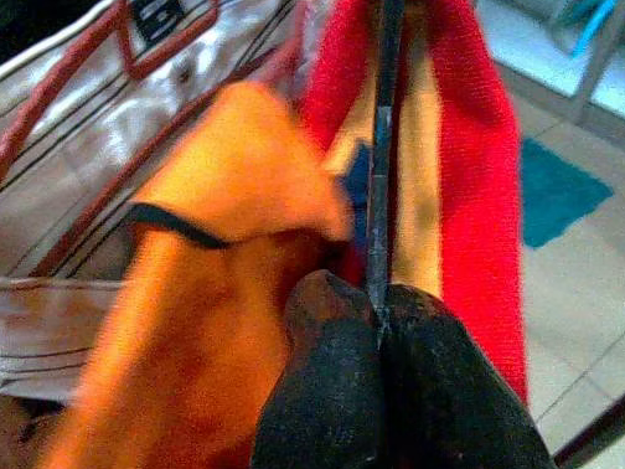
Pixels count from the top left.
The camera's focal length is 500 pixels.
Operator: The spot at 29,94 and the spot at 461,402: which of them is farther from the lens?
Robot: The spot at 29,94.
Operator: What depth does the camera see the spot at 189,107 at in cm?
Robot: 25.8 cm.
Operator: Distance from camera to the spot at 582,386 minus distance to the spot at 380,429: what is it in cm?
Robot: 82.4 cm.
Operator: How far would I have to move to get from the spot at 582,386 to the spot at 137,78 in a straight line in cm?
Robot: 93.2 cm.
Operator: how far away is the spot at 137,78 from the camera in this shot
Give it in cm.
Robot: 24.3 cm.
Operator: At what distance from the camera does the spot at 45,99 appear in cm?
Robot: 20.8 cm.
